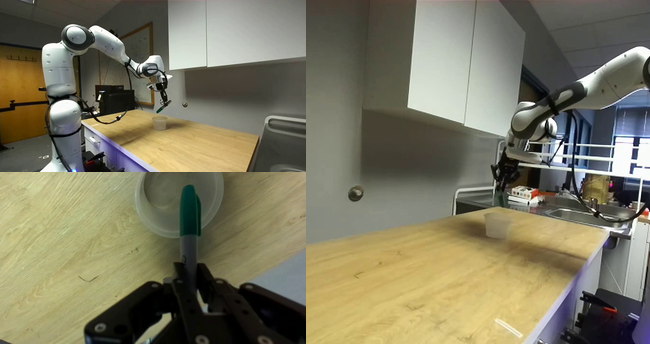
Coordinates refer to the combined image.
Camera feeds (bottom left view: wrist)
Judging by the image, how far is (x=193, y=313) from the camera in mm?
87

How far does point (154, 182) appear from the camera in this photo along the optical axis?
0.290 m

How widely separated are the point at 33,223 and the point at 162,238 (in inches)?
9.11

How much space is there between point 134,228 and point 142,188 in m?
0.075

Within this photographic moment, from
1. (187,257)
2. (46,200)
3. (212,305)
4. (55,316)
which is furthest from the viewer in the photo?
(55,316)

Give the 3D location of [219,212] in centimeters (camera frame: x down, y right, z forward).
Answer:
(-8.8, 12.4, 33.6)

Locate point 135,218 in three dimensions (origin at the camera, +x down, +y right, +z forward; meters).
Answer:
(-0.074, -0.034, 0.323)

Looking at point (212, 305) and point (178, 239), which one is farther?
point (178, 239)

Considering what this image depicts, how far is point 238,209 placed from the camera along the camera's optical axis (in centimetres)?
34.1

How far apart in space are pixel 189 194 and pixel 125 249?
0.695 ft

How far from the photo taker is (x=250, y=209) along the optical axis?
1.131 ft

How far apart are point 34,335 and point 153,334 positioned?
318 mm

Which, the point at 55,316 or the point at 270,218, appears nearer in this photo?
the point at 270,218

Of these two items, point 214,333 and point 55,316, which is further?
point 55,316

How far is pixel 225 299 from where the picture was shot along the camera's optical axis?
100 millimetres

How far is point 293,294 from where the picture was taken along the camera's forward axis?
0.511 metres

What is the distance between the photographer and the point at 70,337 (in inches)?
18.77

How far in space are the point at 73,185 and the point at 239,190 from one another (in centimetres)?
28.6

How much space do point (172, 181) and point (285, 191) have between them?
0.732ft

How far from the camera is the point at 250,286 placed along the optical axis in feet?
0.390

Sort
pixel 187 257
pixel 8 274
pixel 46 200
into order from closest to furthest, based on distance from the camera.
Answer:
pixel 187 257 → pixel 46 200 → pixel 8 274

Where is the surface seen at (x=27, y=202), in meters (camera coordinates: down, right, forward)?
(-0.089, -0.204, 0.282)

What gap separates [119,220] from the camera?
12.63 inches
